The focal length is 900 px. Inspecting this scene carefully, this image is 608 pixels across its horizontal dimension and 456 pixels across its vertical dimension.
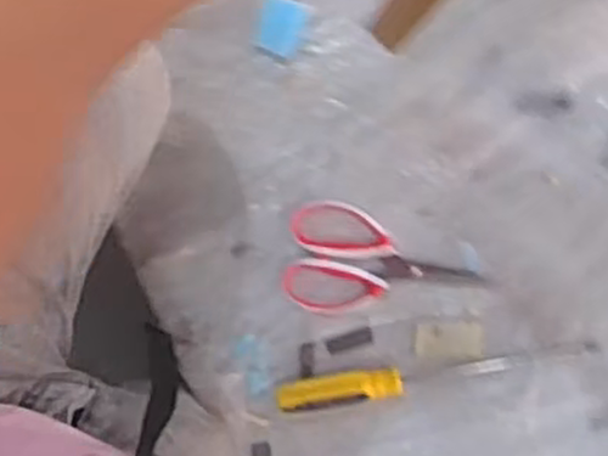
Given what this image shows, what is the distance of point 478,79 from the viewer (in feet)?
2.640

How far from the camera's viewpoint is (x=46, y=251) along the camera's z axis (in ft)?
1.993

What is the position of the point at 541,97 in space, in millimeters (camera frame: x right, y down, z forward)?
(207, -111, 797)

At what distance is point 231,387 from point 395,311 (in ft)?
0.549

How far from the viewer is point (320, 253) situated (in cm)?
81.9

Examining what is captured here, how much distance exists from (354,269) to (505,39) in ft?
0.781

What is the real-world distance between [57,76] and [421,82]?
1.965 ft

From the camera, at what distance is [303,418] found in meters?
0.833

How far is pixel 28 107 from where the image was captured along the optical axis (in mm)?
235

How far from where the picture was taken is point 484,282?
31.76 inches

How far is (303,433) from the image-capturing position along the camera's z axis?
83.2 centimetres

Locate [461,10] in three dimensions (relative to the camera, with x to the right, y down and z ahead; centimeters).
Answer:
(13.6, -18.6, 80.0)

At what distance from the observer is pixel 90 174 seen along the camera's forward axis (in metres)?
0.646

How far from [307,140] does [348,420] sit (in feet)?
0.846

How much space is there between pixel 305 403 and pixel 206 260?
0.520 ft

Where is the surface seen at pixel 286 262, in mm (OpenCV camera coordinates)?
(-16, 33, 822)

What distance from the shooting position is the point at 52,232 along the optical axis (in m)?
0.612

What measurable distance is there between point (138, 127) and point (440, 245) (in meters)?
0.290
